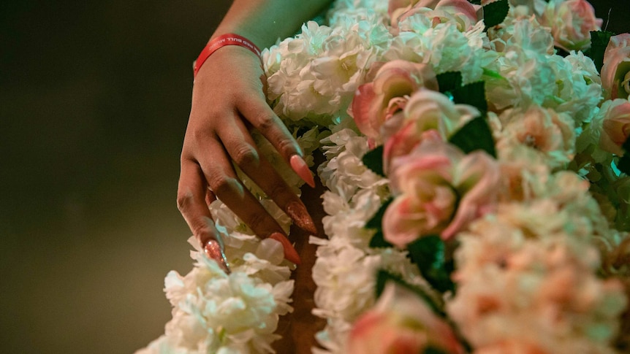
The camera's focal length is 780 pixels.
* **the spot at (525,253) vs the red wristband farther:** the red wristband
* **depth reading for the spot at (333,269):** 0.468 meters
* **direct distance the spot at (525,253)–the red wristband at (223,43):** 0.406 meters
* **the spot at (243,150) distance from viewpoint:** 0.601 meters
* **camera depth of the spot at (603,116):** 0.555 meters
